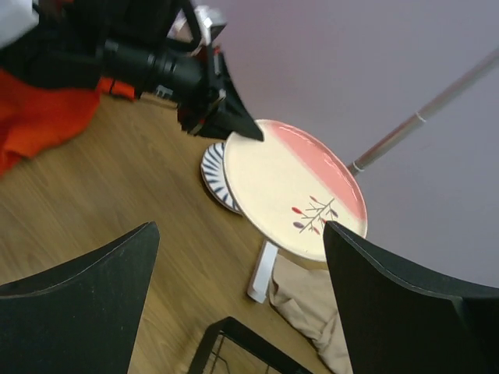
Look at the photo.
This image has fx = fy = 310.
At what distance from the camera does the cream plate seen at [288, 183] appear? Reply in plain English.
Around 378 mm.
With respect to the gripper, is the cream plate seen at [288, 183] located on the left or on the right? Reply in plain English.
The cream plate seen at [288, 183]? right.
